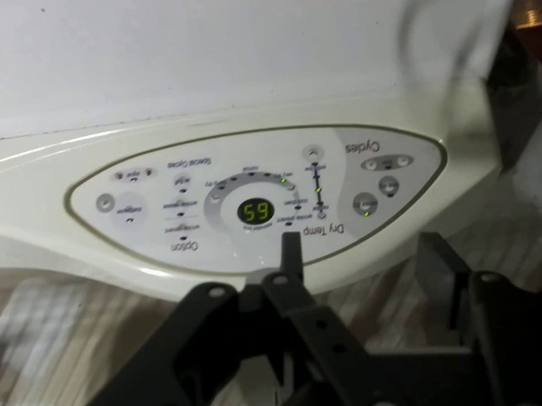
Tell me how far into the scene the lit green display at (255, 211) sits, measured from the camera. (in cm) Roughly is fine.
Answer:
38
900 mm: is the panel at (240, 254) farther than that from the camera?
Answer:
no
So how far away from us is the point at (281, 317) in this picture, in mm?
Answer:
104
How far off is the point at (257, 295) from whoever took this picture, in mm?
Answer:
125
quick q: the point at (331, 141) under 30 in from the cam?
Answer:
yes
